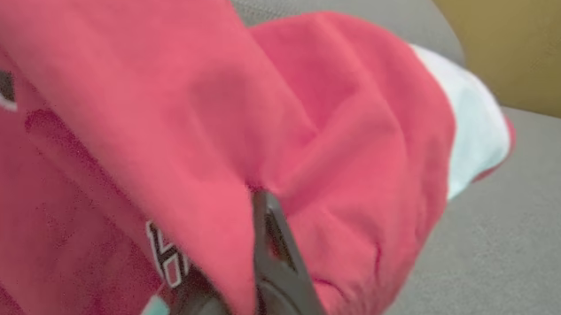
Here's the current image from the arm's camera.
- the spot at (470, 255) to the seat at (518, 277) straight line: 4.6 centimeters
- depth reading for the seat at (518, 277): 36.5 centimeters
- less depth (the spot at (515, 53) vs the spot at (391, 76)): the spot at (391, 76)
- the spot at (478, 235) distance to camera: 37.6 centimeters
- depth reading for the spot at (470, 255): 35.5 centimeters
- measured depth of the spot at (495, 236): 38.7 centimeters
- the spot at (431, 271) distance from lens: 32.2 centimeters
